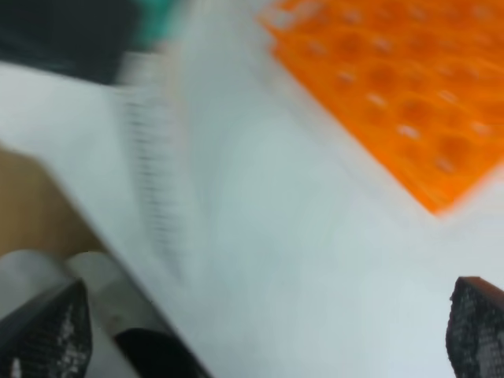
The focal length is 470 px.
> Before grasping the blurred tube at (157, 182), should you move the gripper right?
No.
> Compute the distance from the fingertips to the rack at (394, 87). (in cm)
About 27.0 centimetres.
> What's the along-axis gap between the gripper tips and the blurred tube at (157, 182), in cm?
About 27.4 centimetres.
